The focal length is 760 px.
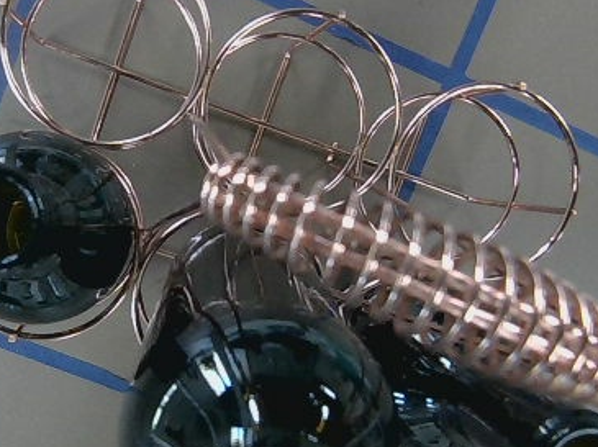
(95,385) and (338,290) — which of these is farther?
(95,385)

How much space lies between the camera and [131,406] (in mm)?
185

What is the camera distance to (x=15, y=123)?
41.1 cm

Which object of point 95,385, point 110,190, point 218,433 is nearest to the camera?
point 218,433

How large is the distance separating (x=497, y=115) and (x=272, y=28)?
5.30 inches

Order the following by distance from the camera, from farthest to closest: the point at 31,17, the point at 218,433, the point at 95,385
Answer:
1. the point at 95,385
2. the point at 31,17
3. the point at 218,433

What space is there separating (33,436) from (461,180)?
0.966 feet

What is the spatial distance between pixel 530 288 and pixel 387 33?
0.34 meters

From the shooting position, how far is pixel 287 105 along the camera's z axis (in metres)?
0.44

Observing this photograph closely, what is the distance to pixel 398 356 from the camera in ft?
0.95

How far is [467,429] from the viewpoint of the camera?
25.7 cm

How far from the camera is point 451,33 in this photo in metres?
0.45

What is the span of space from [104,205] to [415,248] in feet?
0.54

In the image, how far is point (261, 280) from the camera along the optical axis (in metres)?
0.23

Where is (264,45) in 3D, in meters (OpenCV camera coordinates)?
(-0.020, -0.100, 0.433)

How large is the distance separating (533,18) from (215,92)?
0.619 feet

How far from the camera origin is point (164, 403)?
178 mm

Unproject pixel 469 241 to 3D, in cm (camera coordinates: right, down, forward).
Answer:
(2.7, 0.3, 12.6)

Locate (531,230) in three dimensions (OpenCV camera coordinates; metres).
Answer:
(0.139, 0.004, 0.471)

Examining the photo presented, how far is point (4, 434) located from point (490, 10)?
0.38 m

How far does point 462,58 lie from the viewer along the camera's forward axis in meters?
0.45

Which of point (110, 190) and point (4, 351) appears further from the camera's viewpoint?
point (4, 351)

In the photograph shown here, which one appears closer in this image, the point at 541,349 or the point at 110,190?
the point at 541,349
